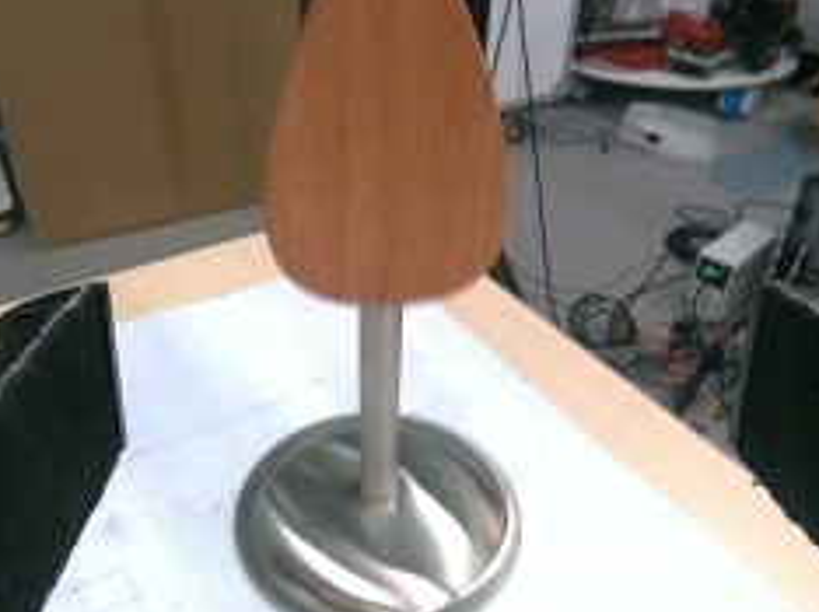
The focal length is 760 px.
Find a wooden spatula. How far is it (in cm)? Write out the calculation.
Position in the image: (386, 197)
Endpoints: (285, 89), (491, 89)
Apparent span = 491 − 285 = 206 px
Physical span ≈ 6.1 cm
Depth = focal length × physical span / apparent span = 760 × 6.1 / 206 = 22.5 cm
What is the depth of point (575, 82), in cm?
266.4
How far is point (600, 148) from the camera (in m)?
2.377
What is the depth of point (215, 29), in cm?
178.6
